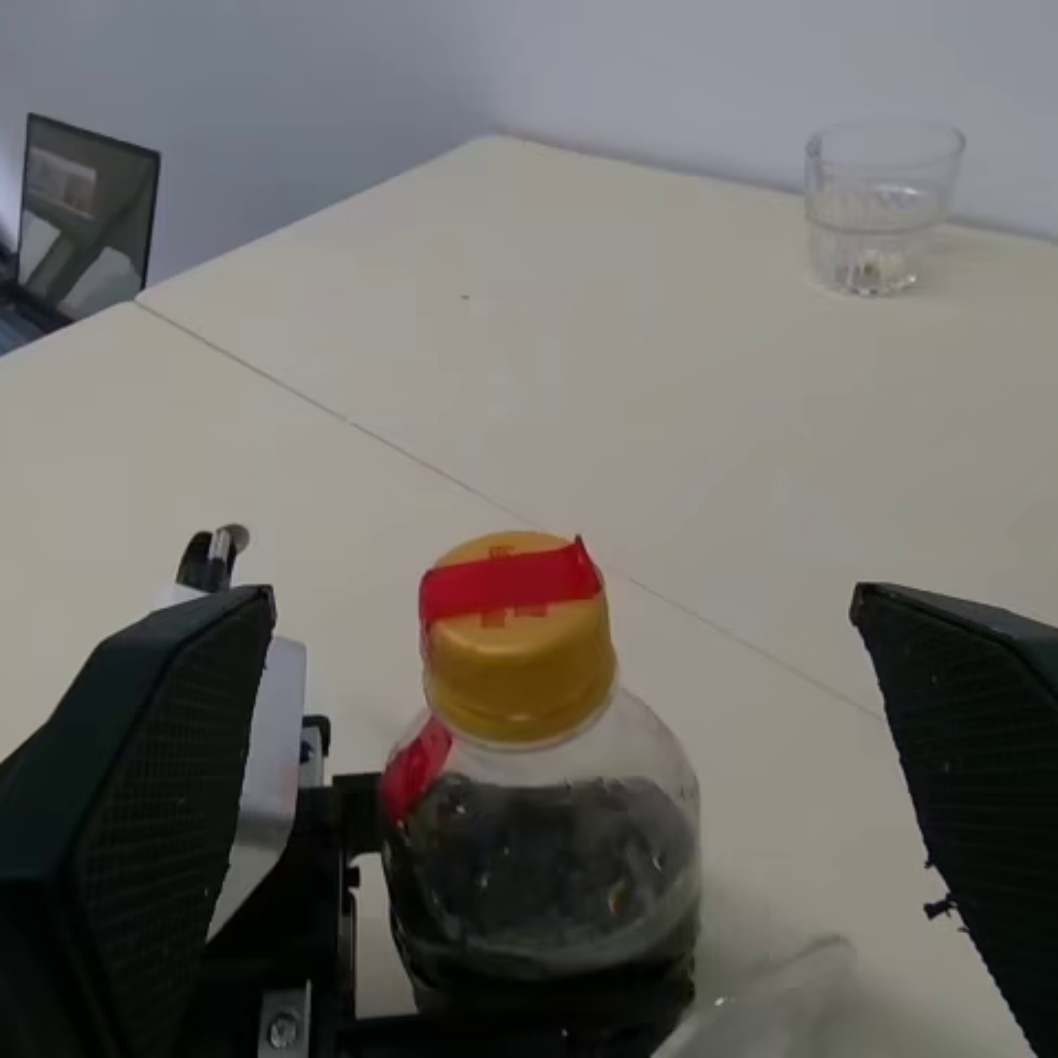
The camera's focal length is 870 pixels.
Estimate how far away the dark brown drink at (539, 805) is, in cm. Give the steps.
True span ≈ 7.7 cm
Endpoints: (523, 531), (550, 980)
Apparent span = √((550 - 523)² + (980 - 531)²) = 450 px
Depth = focal length × true span / apparent span = 870 × 7.7 / 450 = 14.9 cm
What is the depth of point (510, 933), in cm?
14.3
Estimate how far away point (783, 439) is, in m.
0.43
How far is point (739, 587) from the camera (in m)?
0.36
